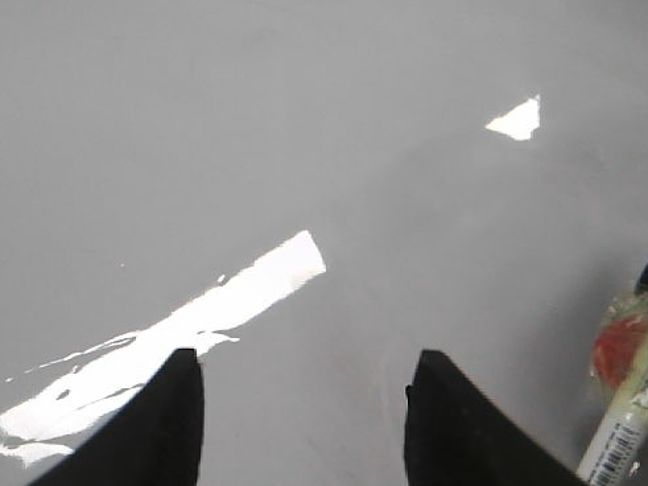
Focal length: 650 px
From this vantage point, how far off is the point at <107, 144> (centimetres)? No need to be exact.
Its depth is about 30 centimetres.
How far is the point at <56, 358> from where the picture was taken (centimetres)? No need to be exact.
It's about 24 centimetres away.
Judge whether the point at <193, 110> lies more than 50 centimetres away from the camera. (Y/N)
N
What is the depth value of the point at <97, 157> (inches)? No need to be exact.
12 inches, roughly.
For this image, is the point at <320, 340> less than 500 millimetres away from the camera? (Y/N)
Y
